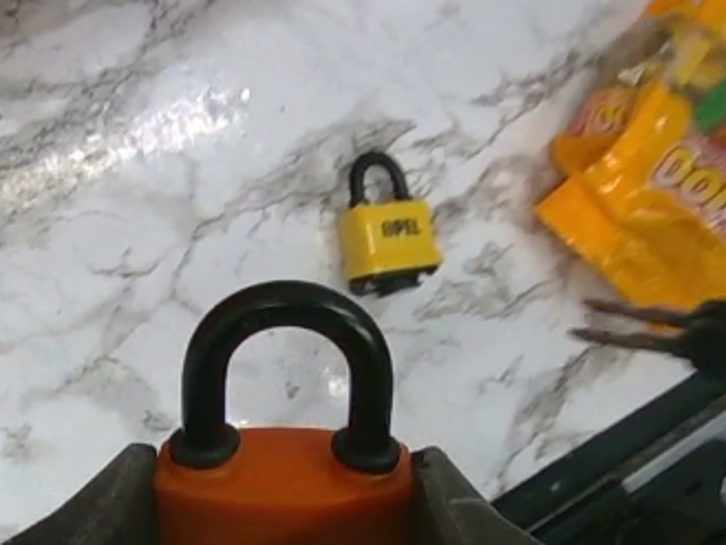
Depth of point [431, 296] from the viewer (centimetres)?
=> 46.4 cm
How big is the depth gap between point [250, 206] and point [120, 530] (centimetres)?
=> 31.3 cm
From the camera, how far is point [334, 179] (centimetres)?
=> 44.1 cm
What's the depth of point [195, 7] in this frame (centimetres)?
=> 41.2 cm
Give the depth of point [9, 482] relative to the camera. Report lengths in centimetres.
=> 35.7 cm
